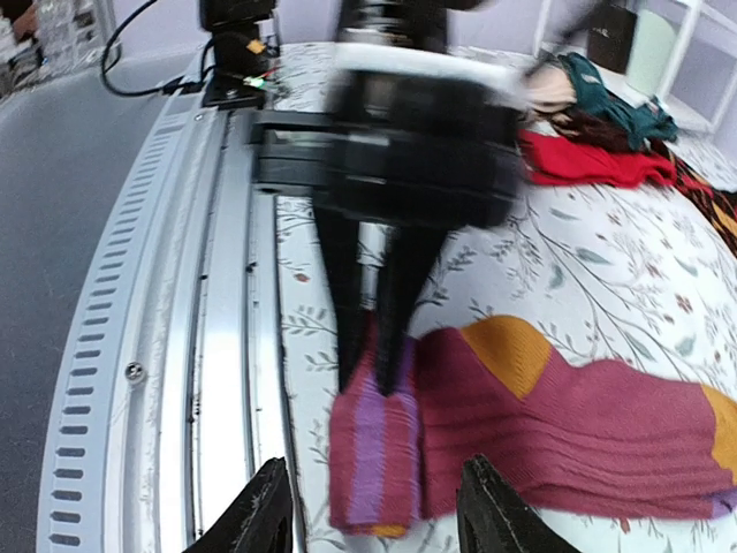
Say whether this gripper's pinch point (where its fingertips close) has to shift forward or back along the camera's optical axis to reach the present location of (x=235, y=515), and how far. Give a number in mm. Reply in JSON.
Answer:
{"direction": "back", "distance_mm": 29}

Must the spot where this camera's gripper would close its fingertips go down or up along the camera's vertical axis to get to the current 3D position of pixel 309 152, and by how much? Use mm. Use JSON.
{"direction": "up", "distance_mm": 92}

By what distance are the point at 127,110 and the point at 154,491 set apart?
420 millimetres

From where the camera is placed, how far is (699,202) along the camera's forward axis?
12.28 inches

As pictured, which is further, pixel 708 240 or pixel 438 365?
pixel 708 240

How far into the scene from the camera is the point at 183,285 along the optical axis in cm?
21.0

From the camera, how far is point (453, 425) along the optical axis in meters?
0.155

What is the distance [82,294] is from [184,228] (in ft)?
0.267

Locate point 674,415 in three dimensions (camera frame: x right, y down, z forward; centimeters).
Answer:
(15.8, 7.4, 15.3)

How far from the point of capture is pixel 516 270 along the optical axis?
9.25 inches

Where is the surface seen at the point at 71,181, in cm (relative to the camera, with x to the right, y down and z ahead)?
(-26.8, -8.3, 27.6)

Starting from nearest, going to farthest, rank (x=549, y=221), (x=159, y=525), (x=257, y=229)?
(x=159, y=525) → (x=257, y=229) → (x=549, y=221)

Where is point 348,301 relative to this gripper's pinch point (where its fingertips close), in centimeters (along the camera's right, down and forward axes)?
(-0.9, -4.3, 4.2)

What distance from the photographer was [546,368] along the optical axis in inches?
6.79

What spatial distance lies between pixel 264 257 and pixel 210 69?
33.3 cm

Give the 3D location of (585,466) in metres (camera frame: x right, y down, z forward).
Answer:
(0.094, 0.084, 0.140)

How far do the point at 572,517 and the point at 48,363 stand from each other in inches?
10.78

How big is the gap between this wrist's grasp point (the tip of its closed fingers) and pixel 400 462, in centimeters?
3.2

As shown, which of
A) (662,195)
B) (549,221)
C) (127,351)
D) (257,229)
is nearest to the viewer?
(127,351)

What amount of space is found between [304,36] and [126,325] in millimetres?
580

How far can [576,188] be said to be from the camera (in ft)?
1.006

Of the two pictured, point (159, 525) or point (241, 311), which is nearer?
point (159, 525)

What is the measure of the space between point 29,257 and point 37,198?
87 millimetres

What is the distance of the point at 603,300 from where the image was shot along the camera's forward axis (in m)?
0.222

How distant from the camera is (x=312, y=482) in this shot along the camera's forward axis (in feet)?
0.480

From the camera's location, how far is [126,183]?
10.74 inches
